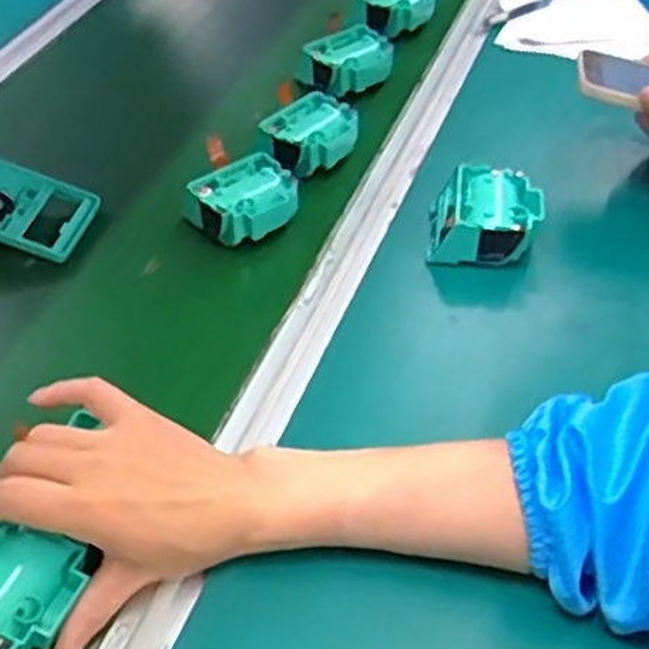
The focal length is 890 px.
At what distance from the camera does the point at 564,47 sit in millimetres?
917

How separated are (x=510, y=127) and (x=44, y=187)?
42.6 centimetres

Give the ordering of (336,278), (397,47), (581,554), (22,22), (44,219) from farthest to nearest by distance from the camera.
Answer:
1. (22,22)
2. (397,47)
3. (44,219)
4. (336,278)
5. (581,554)

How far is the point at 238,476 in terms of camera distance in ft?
1.557

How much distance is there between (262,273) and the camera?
718 mm

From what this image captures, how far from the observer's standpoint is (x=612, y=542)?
0.427 metres

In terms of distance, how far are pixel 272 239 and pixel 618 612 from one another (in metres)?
0.397

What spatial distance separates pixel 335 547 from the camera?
48.0 cm

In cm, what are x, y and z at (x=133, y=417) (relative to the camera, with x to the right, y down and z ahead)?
(-10.5, 5.1, 48.4)

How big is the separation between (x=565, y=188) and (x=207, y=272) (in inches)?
13.03

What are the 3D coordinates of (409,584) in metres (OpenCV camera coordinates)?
(0.045, 0.139, 0.473)

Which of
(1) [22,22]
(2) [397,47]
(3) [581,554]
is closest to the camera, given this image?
(3) [581,554]

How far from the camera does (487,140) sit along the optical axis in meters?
0.834

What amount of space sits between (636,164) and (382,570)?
0.448 metres

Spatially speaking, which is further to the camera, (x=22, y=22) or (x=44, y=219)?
(x=22, y=22)

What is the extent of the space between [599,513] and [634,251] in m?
0.309

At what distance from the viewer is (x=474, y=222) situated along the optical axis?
25.34 inches

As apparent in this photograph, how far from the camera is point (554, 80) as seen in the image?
0.895m

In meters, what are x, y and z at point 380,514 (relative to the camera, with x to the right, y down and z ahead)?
(0.029, 0.099, 0.461)

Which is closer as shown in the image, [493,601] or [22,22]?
[493,601]

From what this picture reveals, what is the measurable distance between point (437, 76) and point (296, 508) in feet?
1.837

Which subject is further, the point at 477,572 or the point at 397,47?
the point at 397,47

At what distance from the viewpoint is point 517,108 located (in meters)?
0.864
